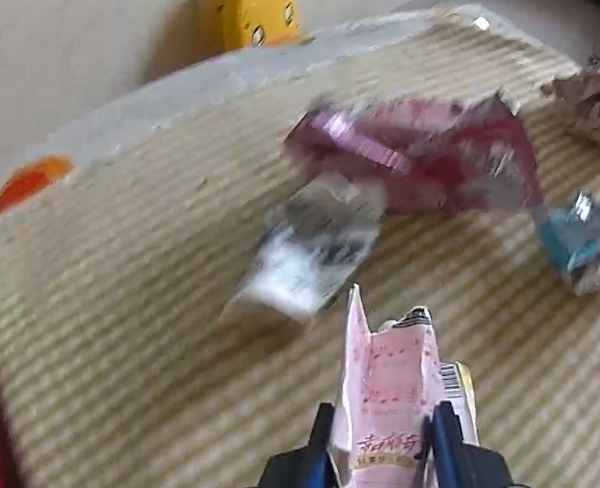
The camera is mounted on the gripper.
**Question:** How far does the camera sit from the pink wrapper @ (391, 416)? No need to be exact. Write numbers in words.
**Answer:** one hundred eight millimetres

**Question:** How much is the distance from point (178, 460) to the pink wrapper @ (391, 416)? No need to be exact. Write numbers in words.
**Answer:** one hundred nine millimetres

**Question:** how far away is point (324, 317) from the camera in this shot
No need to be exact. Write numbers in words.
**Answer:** two hundred seven millimetres

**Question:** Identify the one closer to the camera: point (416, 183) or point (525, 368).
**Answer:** point (525, 368)

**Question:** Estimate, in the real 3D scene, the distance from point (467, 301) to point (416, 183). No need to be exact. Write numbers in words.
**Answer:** sixty-seven millimetres

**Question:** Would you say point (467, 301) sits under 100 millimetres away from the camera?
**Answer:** no

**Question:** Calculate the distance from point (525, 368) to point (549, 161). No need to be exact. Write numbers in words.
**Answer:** one hundred sixty-two millimetres

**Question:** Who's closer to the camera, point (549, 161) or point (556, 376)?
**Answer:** point (556, 376)

